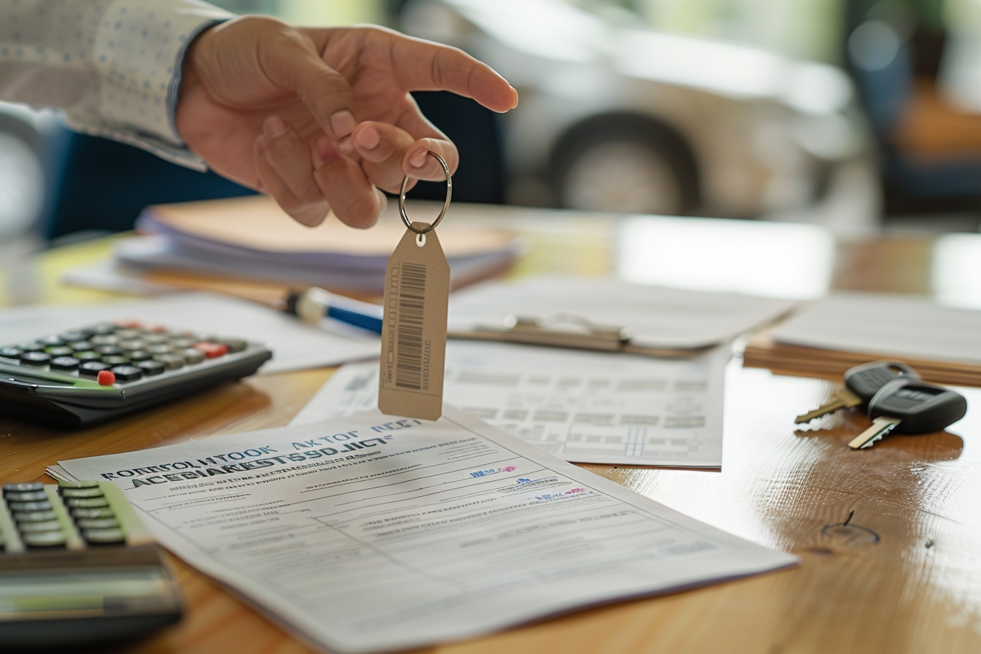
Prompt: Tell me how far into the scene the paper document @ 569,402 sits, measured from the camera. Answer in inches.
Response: Roughly 30.0 inches

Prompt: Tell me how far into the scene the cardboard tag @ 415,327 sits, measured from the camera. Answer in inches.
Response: Roughly 27.0 inches

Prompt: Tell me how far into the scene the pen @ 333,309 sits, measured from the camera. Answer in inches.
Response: Roughly 35.7 inches

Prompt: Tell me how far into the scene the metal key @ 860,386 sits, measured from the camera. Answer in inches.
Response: Roughly 29.7 inches

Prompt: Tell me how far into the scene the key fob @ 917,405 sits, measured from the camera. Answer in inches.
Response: Roughly 28.4 inches

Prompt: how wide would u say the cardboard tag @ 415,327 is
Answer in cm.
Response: Roughly 3.0 centimeters

